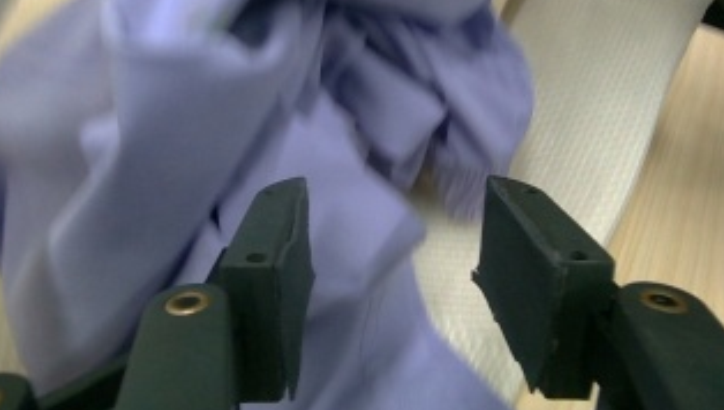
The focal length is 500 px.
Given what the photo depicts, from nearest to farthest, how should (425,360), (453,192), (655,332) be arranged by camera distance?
(655,332)
(425,360)
(453,192)

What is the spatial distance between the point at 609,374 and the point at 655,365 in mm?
15

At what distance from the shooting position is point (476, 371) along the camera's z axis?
164 millimetres

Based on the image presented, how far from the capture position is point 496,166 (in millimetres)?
183

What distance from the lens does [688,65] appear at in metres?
0.33

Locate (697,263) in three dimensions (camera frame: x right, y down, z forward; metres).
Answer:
(0.144, 0.025, 0.219)

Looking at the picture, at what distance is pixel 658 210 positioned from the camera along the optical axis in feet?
0.77

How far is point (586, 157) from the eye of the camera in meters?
0.21

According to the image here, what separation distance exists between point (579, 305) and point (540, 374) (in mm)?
13

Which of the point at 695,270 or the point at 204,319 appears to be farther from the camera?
the point at 695,270

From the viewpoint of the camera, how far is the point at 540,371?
8.1 centimetres

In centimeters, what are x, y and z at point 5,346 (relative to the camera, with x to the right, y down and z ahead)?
(-10.3, 4.1, 14.2)

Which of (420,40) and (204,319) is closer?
(204,319)

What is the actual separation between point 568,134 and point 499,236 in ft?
0.46

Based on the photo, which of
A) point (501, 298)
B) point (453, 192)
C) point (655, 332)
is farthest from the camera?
point (453, 192)

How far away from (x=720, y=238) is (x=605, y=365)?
0.20m

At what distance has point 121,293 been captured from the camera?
11.2 cm

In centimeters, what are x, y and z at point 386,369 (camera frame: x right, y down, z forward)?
(0.7, 5.1, 15.6)

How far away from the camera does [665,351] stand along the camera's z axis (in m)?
0.06

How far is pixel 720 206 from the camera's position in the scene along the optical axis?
0.24 meters

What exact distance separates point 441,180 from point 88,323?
5.26 inches

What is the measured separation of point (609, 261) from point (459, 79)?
0.363 feet

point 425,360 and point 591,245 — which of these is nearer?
point 591,245
